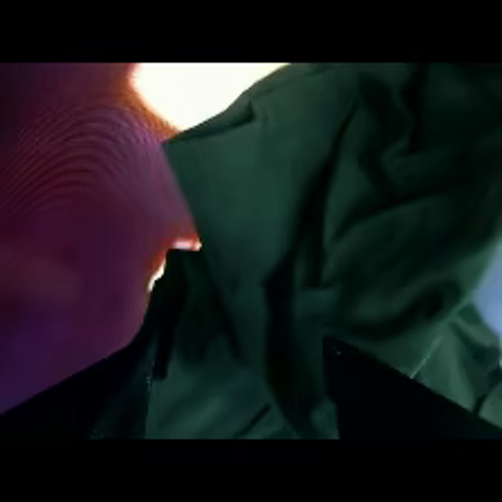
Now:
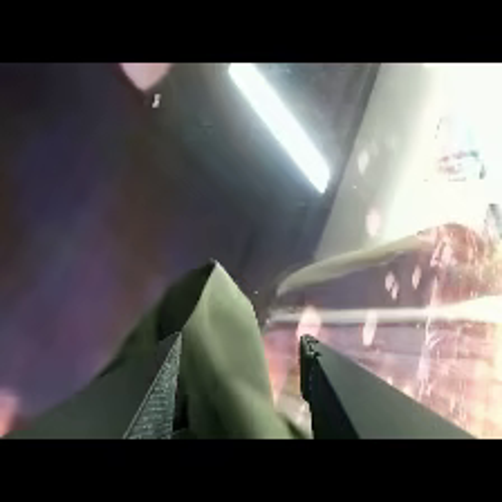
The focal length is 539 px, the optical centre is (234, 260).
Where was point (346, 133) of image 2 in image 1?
out of view
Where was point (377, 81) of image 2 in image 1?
out of view
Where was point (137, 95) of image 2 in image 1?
out of view
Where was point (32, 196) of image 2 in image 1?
out of view
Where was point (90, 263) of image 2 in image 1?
out of view
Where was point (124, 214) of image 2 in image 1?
out of view
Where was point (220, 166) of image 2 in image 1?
out of view
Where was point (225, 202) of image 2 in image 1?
out of view
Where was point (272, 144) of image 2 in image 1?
out of view
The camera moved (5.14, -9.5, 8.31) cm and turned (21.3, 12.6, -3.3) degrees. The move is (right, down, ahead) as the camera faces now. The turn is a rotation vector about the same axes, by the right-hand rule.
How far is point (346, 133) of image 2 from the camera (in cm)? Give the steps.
Match in image 1: out of view, so can't triangulate
Depth: about 43.0 cm
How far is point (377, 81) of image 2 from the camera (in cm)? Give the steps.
Match in image 1: out of view, so can't triangulate
Depth: about 47.6 cm
